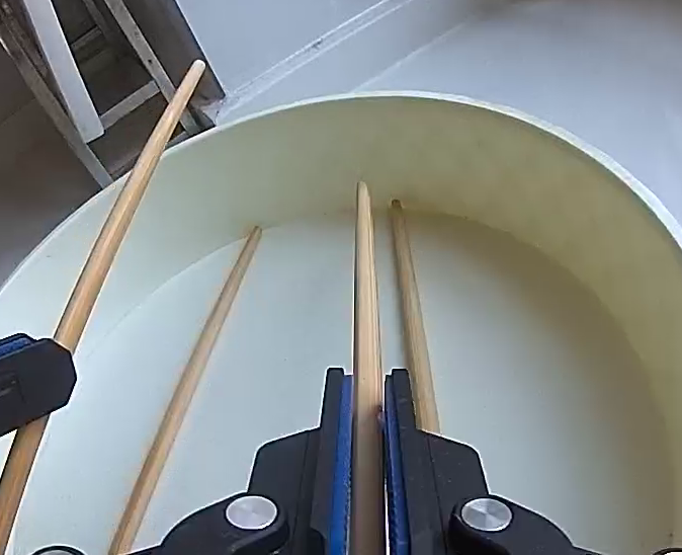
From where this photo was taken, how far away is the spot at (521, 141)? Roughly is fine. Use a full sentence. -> The z-distance from the camera to the spot at (521, 141) is 21 cm.
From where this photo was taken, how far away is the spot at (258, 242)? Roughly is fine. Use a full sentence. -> The z-distance from the camera to the spot at (258, 242) is 29 cm.
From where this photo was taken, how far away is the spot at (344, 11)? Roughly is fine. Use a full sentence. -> The z-distance from the camera to the spot at (344, 11) is 38 cm.
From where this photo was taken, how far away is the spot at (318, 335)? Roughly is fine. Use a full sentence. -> The z-distance from the camera to the spot at (318, 335) is 25 cm.
